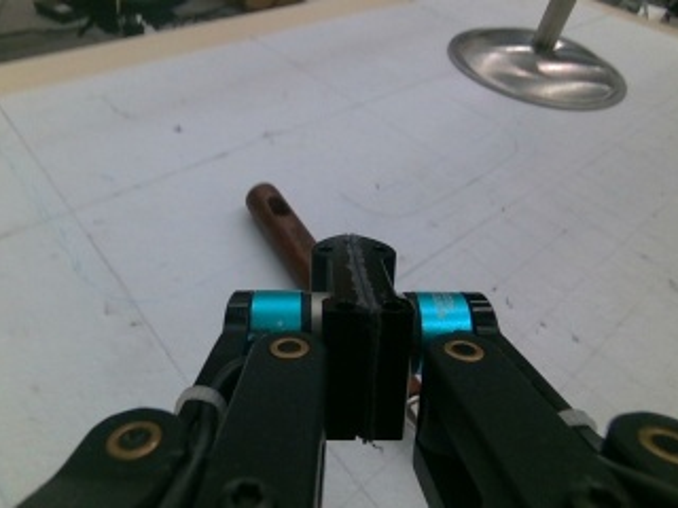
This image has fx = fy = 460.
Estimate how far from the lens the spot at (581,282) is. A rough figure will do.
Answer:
23 cm.
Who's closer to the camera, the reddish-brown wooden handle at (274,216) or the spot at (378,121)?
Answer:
The reddish-brown wooden handle at (274,216).
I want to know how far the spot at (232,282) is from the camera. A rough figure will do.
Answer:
20 cm.
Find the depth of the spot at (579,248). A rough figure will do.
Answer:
25 cm.
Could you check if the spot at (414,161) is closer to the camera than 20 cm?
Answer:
No.
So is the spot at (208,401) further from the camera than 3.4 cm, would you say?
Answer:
Yes.
